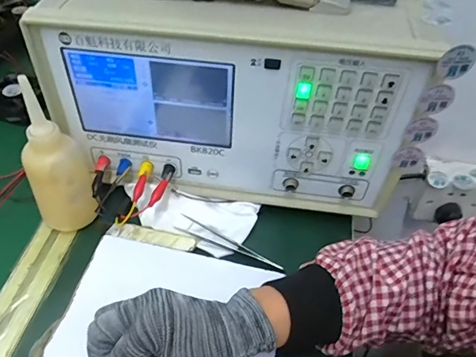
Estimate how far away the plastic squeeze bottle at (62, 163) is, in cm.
41.0
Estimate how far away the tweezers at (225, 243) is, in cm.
43.4
